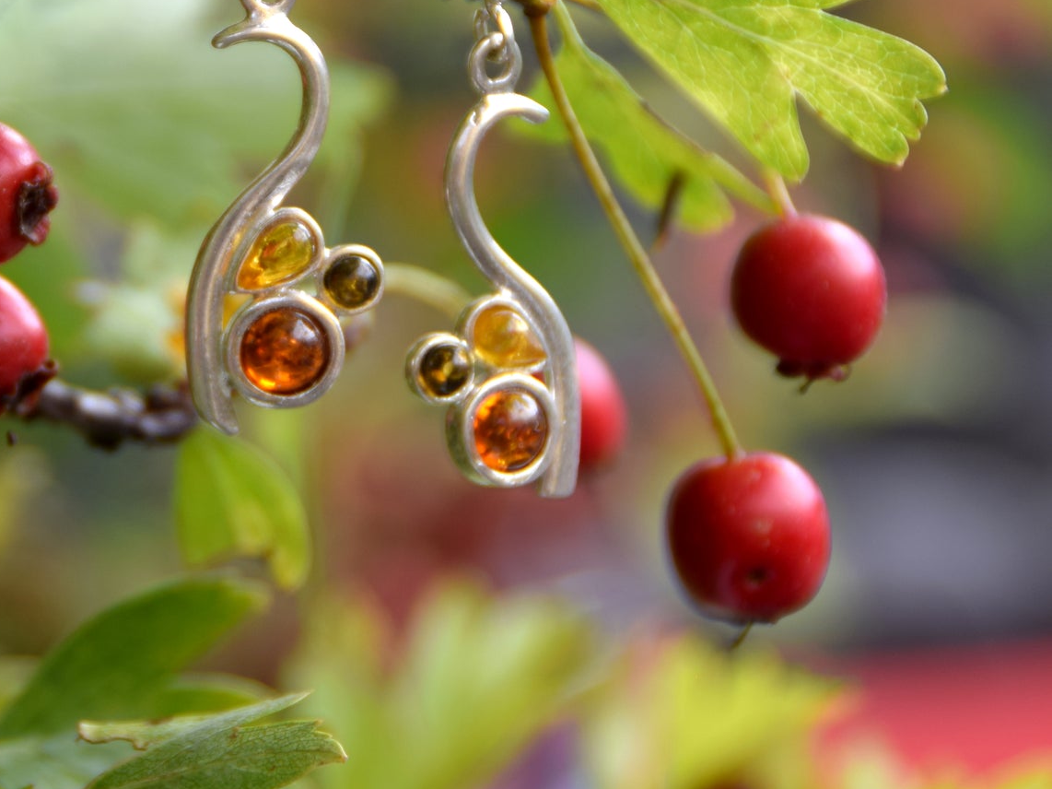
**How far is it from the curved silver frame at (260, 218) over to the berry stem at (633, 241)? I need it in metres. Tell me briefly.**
0.027 metres or so.

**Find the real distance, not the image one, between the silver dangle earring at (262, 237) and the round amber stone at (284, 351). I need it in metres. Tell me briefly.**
approx 0.007 metres

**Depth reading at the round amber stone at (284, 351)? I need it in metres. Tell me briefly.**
About 0.132 metres from the camera.

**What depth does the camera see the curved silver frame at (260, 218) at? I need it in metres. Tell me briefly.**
0.134 metres from the camera.

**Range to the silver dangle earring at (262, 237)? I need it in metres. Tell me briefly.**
The depth is 0.134 metres.

